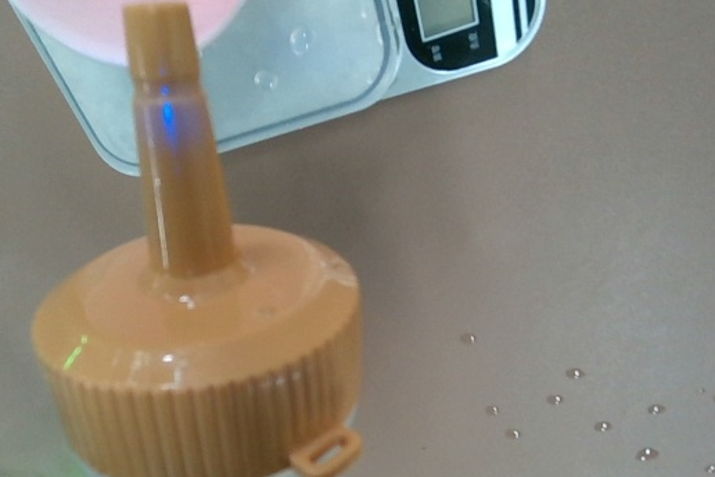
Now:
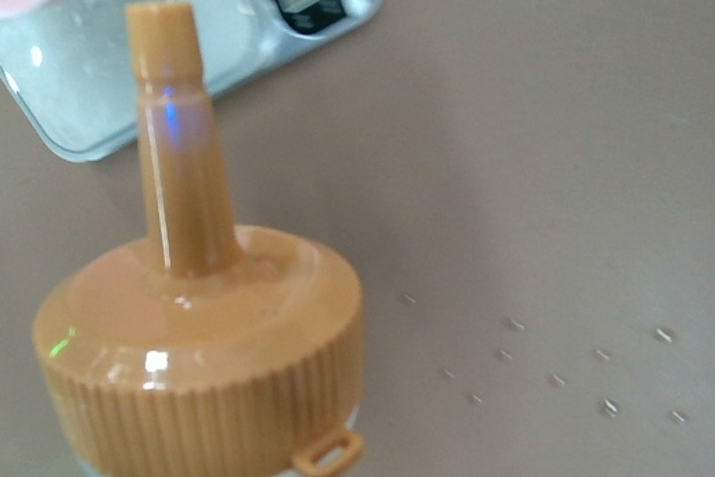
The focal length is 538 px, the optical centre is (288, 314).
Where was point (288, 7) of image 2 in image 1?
[420, 34]
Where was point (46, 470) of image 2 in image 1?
[40, 453]
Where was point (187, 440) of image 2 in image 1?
moved
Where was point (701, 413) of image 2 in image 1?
out of view
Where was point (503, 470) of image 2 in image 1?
out of view
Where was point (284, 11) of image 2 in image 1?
[414, 38]
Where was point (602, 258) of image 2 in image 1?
[684, 324]
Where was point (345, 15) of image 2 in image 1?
[488, 53]
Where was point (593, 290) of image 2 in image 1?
[666, 352]
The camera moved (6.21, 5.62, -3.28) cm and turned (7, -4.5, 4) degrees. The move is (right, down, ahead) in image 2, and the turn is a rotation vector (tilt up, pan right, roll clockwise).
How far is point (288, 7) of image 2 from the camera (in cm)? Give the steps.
Match in image 1: (420, 34)
Lens distortion: small
With the camera's turn undone = (420, 34) rotated by (-7, 4.5, -4) degrees = (440, 99)
Shift in x = 440 - 288 = 152 px
Pixels from centre = 440 - 288 = 152 px
Depth = (focal length * move right - pixels from centre * move ahead) / shift = (538 * 6.21 - 152 * (-3.28)) / 152 = (3340.98 - (-498.56)) / 152 = 3839.54 / 152 = 25.3 cm
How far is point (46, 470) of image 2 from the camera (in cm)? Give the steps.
Match in image 1: (40, 453)
Lens distortion: small
With the camera's turn undone = (40, 453) rotated by (-7, 4.5, -4) degrees = (93, 536)
Shift in y = 536 - 470 = 66 px
Pixels from centre = 536 - 314 = 222 px
Depth = (focal length * move down - pixels from centre * move ahead) / shift = (538 * 5.62 - 222 * (-3.28)) / 66 = (3023.56 - (-728.16)) / 66 = 3751.72 / 66 = 56.8 cm
